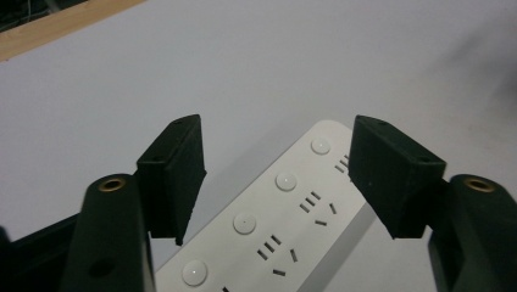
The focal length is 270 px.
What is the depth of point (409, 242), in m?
0.20
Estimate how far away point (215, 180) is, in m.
0.23
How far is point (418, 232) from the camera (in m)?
0.08
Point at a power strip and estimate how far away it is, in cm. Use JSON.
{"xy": [257, 251], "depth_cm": 16.7}
